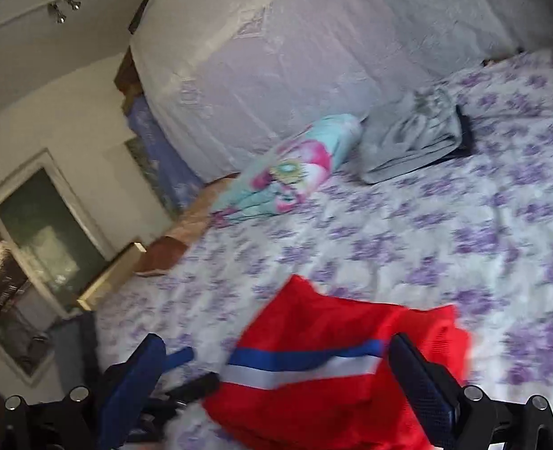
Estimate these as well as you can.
Query: How far into the scene is the surface at <204, 169>, counting from the camera? I need it in metres. Reply in plain English.
Result: It's about 1.39 m away.
Query: The surface at <158, 208> or the surface at <122, 324>, farther from camera? Reply in plain English.
Result: The surface at <158, 208> is the farther one.
Query: Tell me how much more distant the surface at <110, 286> is than the surface at <188, 262>. I need it in metres. Reply in plain English.
Result: The surface at <110, 286> is farther by 0.77 m.
